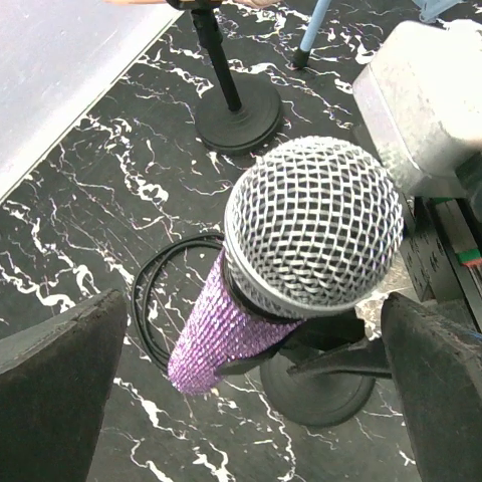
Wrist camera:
If a tool must reach the black round-based mic post at (239, 109) from the side not facing the purple glitter microphone at (312, 223), is that left or right, from the camera's view?
Answer:
Left.
Reading the picture upward from its lower edge, which comes last, the black round-based mic post at (239, 109) or the purple glitter microphone at (312, 223)?
Answer:
The black round-based mic post.
In a mirrored, selfie-style preview of this shot, which way from the black round-based mic post at (239, 109) is the purple glitter microphone at (312, 223): right or left?
Answer:
Left.
